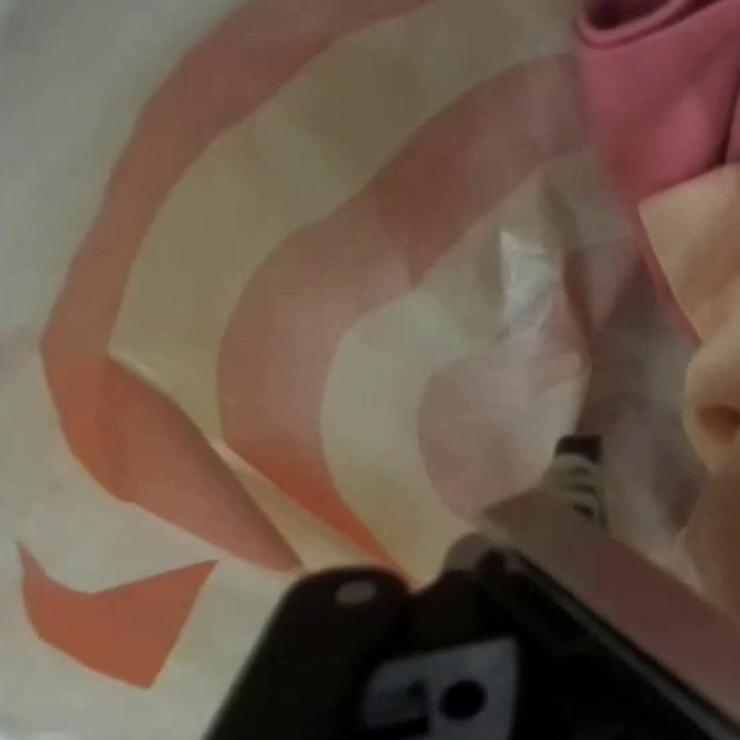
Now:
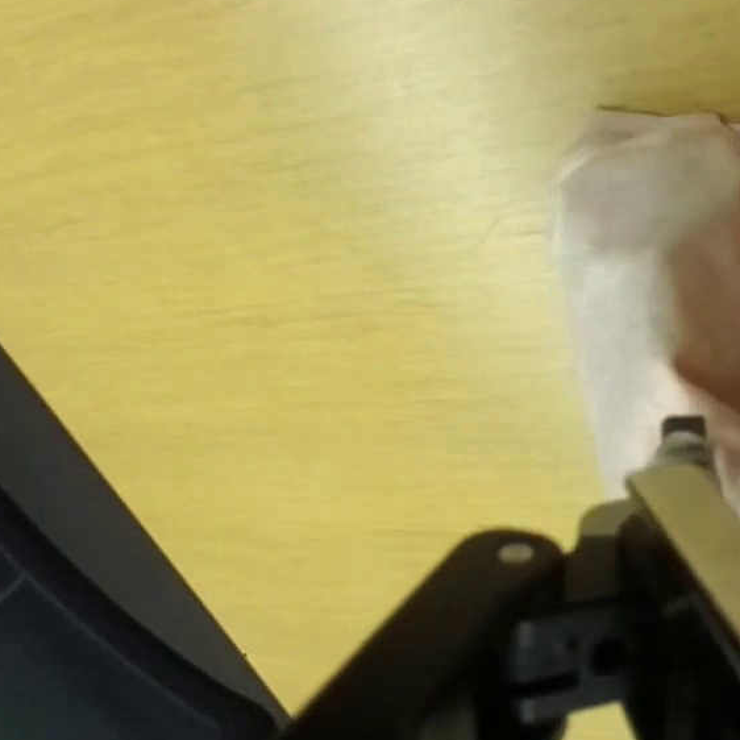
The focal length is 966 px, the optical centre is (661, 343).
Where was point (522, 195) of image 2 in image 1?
out of view
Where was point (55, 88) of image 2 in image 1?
out of view
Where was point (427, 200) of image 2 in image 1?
out of view
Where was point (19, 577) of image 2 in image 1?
out of view
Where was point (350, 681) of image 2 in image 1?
on the gripper
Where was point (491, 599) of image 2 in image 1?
on the gripper
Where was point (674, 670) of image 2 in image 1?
on the gripper
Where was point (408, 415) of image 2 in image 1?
out of view
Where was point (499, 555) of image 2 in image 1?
on the gripper
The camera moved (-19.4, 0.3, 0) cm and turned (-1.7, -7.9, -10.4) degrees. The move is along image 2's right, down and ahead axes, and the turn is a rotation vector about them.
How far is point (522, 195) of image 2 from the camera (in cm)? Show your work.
In image 1: out of view, so can't triangulate
Depth by eye ≈ 32.6 cm
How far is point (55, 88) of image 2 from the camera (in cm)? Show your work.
In image 1: out of view, so can't triangulate
Depth by eye ≈ 36.3 cm
